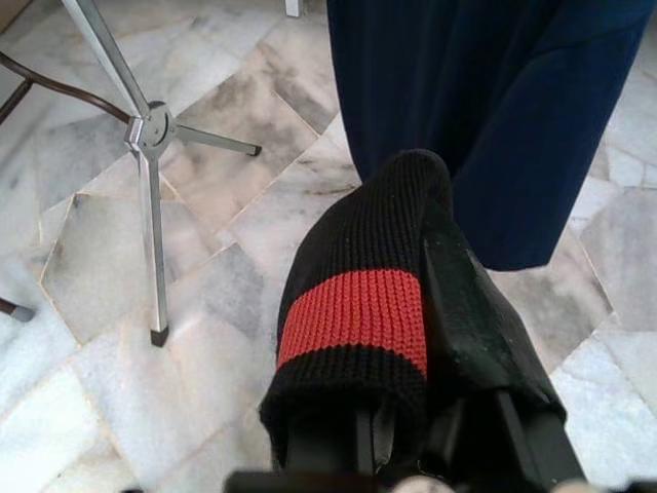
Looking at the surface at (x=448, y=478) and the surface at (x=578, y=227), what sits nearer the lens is the surface at (x=448, y=478).
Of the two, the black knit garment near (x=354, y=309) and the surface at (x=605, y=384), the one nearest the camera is the black knit garment near (x=354, y=309).
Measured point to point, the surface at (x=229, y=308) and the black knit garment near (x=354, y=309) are 30 in apart.
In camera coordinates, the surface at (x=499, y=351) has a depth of 3 in.
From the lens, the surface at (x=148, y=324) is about 30 in away.
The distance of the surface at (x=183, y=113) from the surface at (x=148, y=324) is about 20 in.
